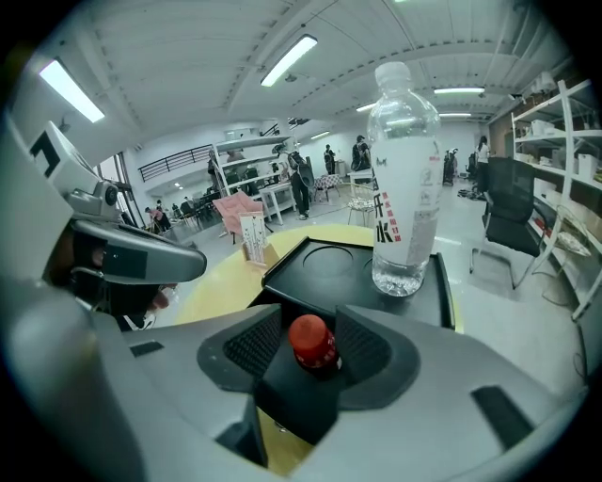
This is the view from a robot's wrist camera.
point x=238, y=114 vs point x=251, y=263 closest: point x=251, y=263
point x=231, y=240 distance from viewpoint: 2.79 m
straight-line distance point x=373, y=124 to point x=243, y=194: 2.88 m
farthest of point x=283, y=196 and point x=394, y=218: point x=283, y=196
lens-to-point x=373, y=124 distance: 0.09 m
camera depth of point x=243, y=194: 2.59 m
